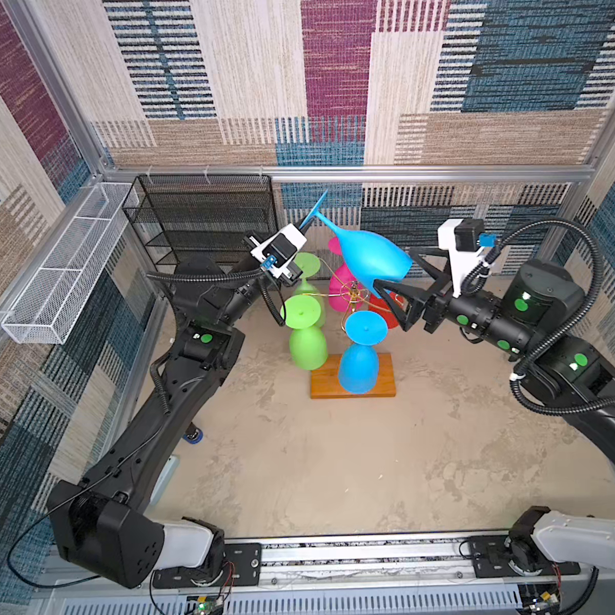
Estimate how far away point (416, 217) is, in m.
1.102
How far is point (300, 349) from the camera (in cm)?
79.7
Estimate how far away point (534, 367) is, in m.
0.444
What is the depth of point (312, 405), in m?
0.966
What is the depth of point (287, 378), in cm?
100.7
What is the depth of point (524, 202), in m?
1.064
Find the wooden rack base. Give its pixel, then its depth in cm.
(323, 386), 96.9 cm
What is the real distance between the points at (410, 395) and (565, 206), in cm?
66.2
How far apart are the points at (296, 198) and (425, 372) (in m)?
0.574
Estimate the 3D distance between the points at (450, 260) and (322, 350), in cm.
39.4
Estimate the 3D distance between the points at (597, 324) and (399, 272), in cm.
69.6
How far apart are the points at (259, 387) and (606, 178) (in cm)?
98.9
